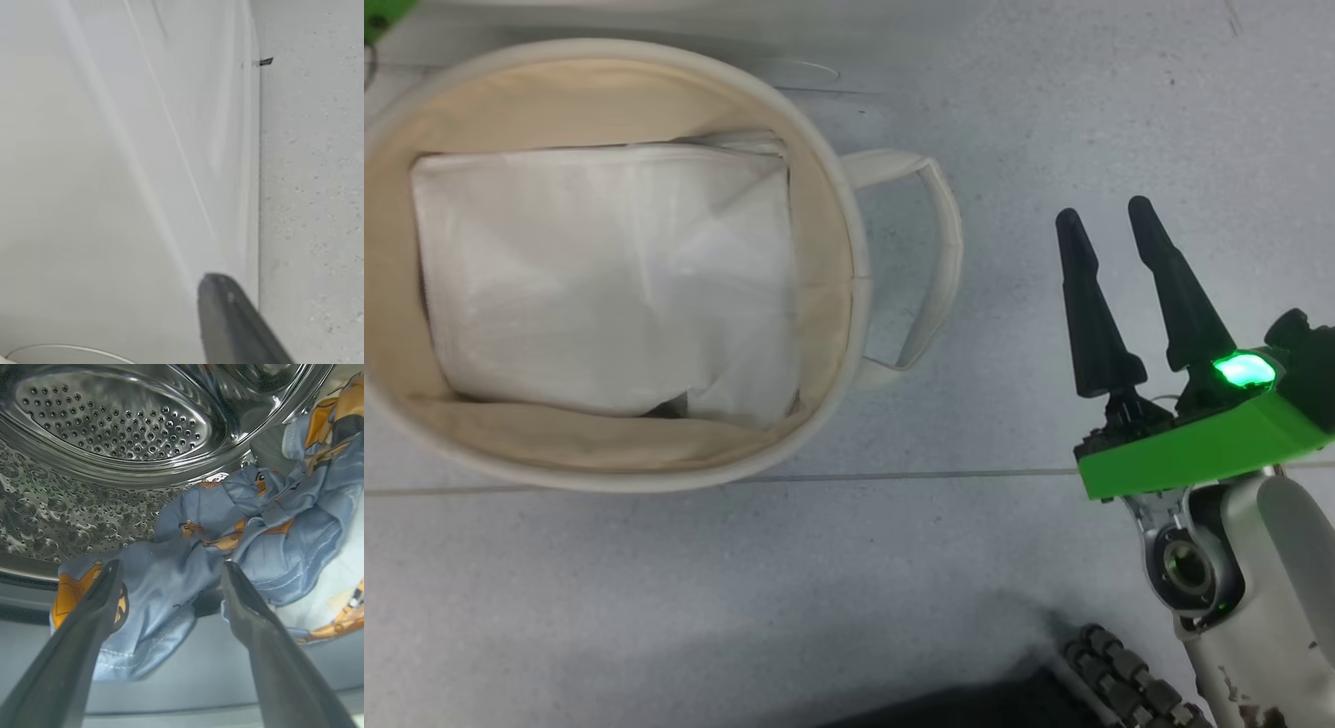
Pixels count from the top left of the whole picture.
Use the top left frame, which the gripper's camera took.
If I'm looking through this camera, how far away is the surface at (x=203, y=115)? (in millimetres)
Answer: Somewhere near 333 mm.
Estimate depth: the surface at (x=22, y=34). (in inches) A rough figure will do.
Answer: 7 in, roughly.
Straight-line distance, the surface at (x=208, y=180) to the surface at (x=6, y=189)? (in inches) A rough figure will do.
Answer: Just about 5 in.
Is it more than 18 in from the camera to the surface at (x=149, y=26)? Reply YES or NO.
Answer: NO.
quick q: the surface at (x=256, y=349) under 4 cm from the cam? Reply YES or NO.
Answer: NO.
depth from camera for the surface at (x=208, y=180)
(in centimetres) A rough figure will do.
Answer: Looks like 32 cm.
